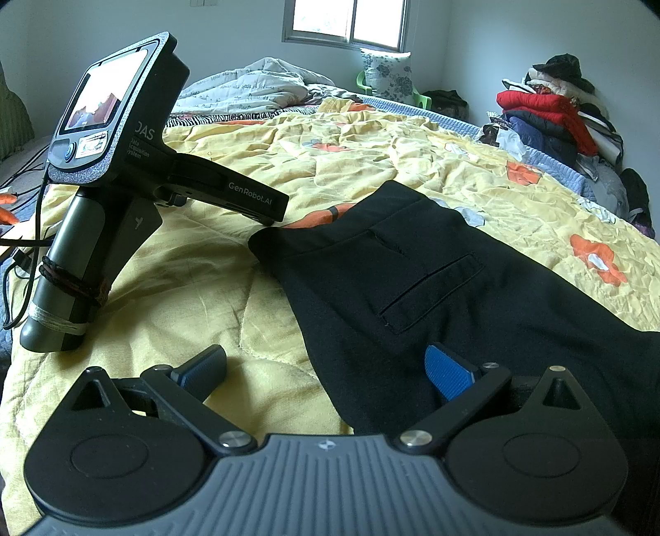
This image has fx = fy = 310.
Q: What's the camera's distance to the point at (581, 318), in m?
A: 0.159 meters
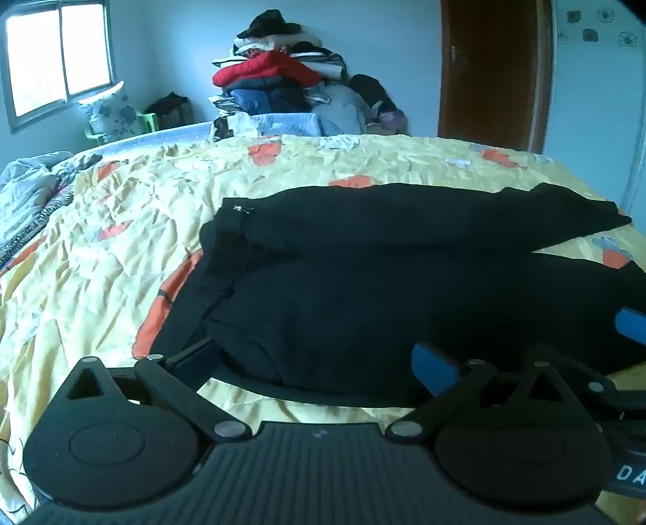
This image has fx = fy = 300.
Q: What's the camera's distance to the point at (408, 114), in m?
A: 2.186 meters
